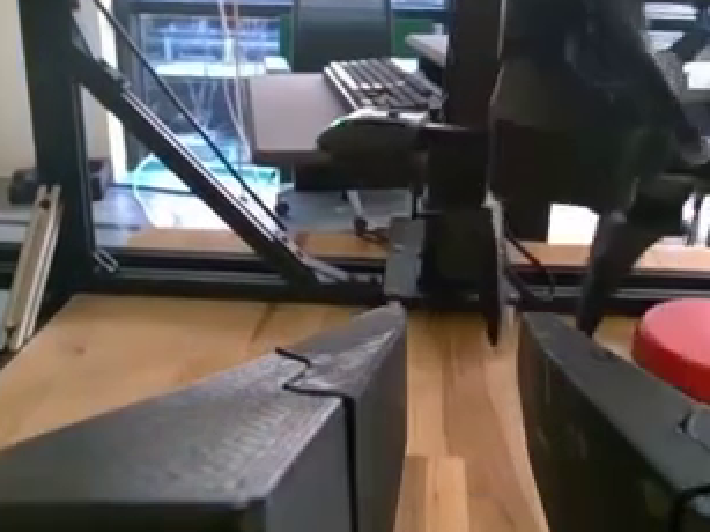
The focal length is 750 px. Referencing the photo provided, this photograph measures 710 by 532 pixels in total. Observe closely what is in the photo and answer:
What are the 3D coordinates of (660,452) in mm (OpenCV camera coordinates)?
(26, 16, 64)

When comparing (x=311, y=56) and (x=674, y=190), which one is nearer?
(x=674, y=190)

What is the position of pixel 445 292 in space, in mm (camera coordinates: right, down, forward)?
(87, 24, 711)

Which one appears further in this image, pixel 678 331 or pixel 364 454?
pixel 678 331

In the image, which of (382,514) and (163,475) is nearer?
(163,475)

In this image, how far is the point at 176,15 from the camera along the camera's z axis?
3.637 metres

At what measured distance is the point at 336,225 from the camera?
916 mm

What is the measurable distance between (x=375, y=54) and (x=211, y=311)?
2.642m

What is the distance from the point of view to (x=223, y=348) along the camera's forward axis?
0.648 m

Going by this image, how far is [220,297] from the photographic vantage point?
732mm

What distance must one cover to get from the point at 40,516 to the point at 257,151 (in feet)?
3.142

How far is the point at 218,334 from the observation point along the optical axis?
66.9cm

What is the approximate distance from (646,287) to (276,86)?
2.769 feet

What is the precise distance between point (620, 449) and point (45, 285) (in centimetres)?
67.9

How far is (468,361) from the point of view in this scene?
0.630 metres

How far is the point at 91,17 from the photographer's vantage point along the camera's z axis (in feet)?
2.238

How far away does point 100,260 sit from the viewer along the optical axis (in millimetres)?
749

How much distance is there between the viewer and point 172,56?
369.8 cm

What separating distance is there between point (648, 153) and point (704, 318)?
478 mm

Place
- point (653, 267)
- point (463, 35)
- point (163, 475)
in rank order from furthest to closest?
point (653, 267)
point (463, 35)
point (163, 475)

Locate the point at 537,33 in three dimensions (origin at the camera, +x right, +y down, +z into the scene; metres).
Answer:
(0.065, -0.082, 0.256)

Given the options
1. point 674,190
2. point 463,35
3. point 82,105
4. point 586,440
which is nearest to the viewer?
point 586,440

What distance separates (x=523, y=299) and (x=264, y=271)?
10.05 inches
